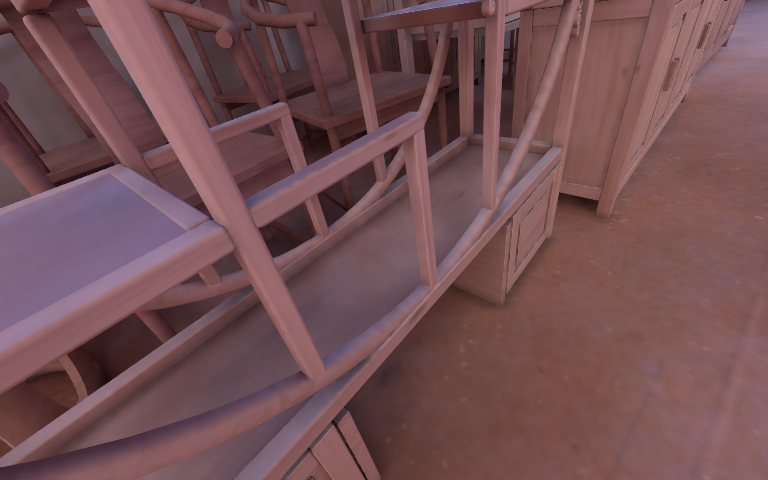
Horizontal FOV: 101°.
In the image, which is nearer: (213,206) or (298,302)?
(213,206)

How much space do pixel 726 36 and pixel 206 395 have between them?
3691 millimetres

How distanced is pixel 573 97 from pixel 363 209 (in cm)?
58.7

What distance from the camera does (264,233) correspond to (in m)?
1.292

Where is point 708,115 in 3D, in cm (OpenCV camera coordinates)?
(159.9, -61.4, 157.9)

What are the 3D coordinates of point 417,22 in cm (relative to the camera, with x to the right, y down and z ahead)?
(5.7, -36.8, 54.2)

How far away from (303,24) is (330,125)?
0.262 metres

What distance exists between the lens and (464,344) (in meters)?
0.801

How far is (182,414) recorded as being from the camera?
461mm

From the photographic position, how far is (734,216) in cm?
100.0

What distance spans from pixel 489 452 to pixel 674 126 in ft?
5.890

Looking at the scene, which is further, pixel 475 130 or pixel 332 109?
pixel 475 130

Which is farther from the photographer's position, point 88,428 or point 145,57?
point 88,428

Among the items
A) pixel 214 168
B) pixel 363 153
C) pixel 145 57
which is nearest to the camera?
pixel 145 57

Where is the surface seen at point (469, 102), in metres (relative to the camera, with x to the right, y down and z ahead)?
(0.261, -0.419, 0.976)

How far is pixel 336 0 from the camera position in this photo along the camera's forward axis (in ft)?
5.685

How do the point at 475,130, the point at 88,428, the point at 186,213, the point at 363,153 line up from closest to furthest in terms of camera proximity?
the point at 186,213 < the point at 363,153 < the point at 88,428 < the point at 475,130

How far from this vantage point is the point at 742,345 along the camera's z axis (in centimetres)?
69.0

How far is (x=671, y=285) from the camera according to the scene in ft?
2.751

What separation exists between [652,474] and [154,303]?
863 mm

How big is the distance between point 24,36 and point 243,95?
73.1 centimetres

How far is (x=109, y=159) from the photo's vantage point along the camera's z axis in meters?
1.060

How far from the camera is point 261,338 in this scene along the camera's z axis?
54.8 cm
